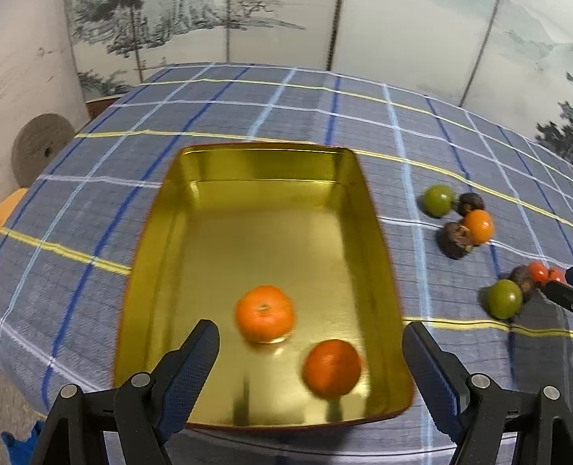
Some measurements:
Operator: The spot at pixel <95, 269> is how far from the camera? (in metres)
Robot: Approximately 0.217 m
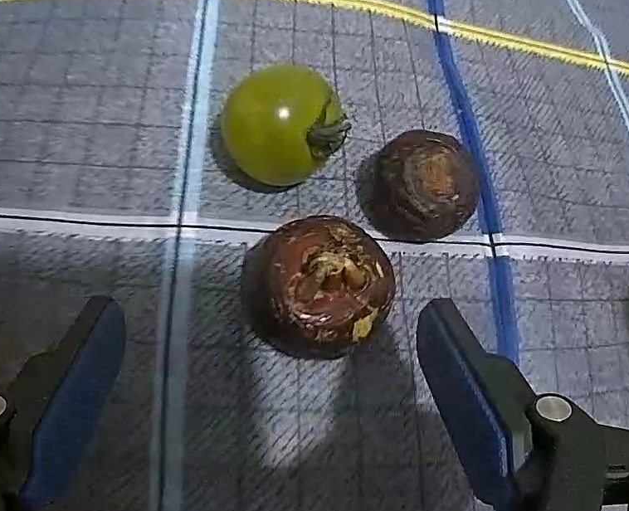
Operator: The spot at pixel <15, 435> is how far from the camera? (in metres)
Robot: Approximately 0.069 m
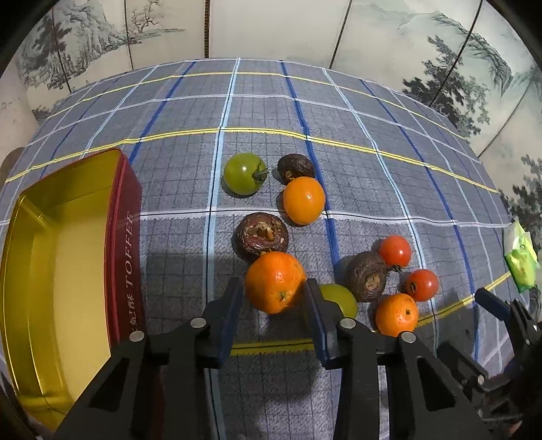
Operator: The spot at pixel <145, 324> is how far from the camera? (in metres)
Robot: Approximately 0.121 m
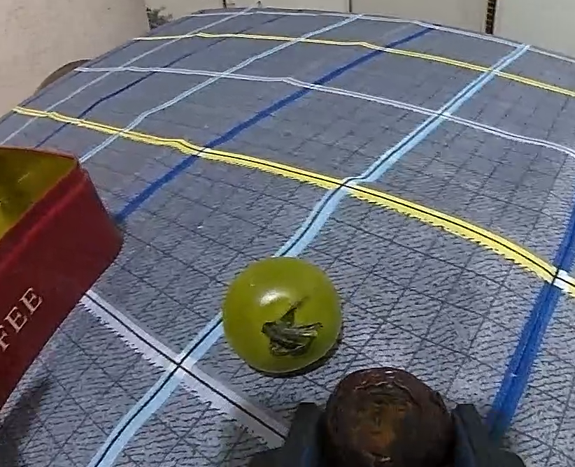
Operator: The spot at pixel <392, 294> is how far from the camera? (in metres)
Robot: Approximately 0.154 m
